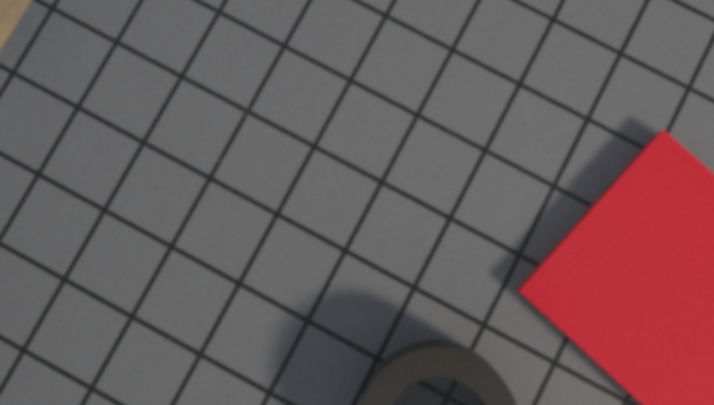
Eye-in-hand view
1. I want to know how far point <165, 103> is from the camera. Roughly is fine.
Around 25 centimeters.
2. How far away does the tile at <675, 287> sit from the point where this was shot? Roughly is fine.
About 23 centimeters from the camera.
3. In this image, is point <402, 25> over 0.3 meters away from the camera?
No
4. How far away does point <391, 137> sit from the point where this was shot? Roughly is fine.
Approximately 24 centimeters.
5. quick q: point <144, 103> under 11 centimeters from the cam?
No
